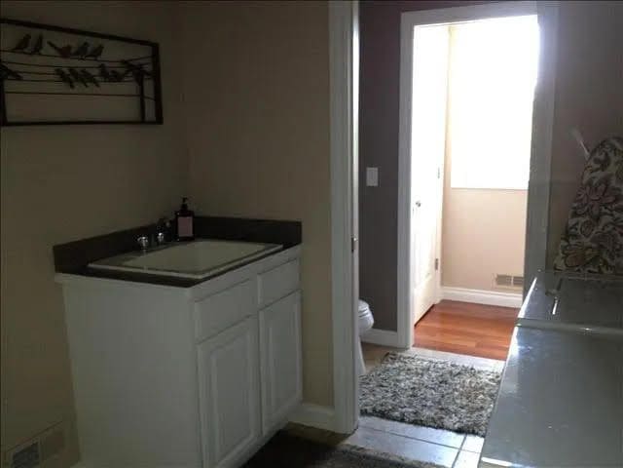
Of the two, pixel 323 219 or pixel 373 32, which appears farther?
pixel 373 32

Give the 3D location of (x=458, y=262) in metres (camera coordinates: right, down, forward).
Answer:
(1.13, 0.22, 4.56)

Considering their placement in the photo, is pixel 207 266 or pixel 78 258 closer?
pixel 78 258

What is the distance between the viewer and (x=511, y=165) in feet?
14.1

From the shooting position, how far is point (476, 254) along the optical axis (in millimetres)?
4504

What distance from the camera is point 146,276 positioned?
2014mm

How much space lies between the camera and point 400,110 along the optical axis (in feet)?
11.3

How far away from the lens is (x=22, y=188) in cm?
192

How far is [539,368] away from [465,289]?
11.3 feet

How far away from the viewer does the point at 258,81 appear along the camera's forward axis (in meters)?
2.51

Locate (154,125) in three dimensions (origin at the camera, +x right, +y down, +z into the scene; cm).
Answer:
(-65, -45, 248)

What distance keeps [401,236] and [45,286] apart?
2125 millimetres

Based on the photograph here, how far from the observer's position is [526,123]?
13.7ft

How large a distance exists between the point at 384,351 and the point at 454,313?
3.14 ft

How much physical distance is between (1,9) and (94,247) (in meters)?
0.84

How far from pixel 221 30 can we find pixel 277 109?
1.39 ft

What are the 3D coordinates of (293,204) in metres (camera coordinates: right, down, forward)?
(-0.08, -0.13, 2.54)

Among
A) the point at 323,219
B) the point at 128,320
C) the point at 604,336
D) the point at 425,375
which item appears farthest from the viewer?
the point at 425,375

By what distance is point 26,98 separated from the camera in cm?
192

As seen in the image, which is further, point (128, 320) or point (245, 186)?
point (245, 186)

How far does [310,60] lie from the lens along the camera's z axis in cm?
240

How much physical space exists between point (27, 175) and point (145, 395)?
0.83 metres

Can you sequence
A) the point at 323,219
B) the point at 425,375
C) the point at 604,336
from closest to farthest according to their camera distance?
1. the point at 604,336
2. the point at 323,219
3. the point at 425,375
